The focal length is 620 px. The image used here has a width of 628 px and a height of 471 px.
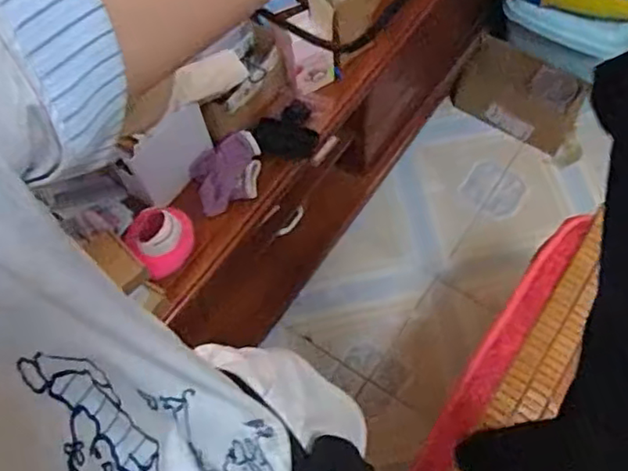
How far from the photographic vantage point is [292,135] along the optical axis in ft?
3.244

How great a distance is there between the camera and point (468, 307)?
53.56 inches

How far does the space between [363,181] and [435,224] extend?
0.893 feet

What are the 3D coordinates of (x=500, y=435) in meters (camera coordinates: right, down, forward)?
(0.207, 0.221, 0.682)

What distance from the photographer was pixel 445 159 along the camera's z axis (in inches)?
62.51

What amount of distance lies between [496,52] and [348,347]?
2.622 ft

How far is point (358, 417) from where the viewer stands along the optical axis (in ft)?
1.915

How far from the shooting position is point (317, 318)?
145.3cm

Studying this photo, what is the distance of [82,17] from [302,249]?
118.6cm

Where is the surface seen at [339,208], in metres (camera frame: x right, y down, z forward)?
(0.059, -0.061, 1.397)

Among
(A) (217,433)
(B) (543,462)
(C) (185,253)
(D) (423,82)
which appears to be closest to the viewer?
(A) (217,433)

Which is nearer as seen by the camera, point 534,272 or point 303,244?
point 534,272

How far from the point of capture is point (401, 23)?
1.054 m

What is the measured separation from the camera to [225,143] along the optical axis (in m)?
0.969

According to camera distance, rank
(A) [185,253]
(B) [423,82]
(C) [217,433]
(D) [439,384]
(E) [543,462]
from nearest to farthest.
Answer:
(C) [217,433], (E) [543,462], (A) [185,253], (D) [439,384], (B) [423,82]

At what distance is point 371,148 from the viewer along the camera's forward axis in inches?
54.87

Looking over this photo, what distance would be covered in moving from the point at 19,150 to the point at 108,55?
0.046 metres

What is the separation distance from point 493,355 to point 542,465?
0.255m

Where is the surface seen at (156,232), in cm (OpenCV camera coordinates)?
(-22.1, -0.4, 87.9)

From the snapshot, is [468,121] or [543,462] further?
[468,121]

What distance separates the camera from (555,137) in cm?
157.7

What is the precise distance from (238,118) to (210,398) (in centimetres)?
65.9
